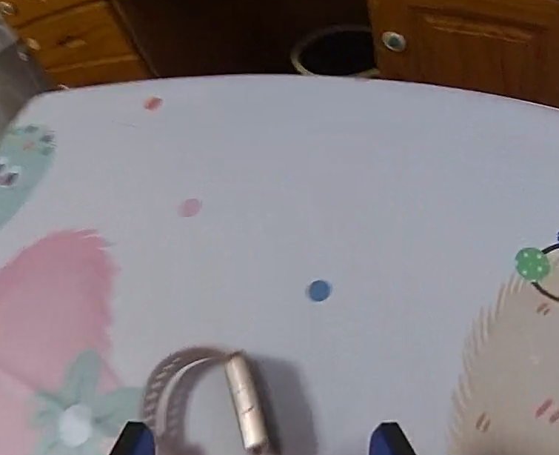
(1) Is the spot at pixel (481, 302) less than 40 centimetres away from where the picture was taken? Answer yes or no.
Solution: Yes
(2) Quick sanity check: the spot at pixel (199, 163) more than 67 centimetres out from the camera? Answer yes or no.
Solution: No
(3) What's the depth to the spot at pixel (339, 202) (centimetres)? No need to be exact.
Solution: 23 centimetres
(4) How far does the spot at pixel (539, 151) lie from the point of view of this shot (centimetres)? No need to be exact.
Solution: 22 centimetres
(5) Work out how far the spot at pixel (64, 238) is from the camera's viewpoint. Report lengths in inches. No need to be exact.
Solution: 10 inches
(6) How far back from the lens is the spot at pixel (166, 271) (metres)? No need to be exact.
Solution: 0.23 metres
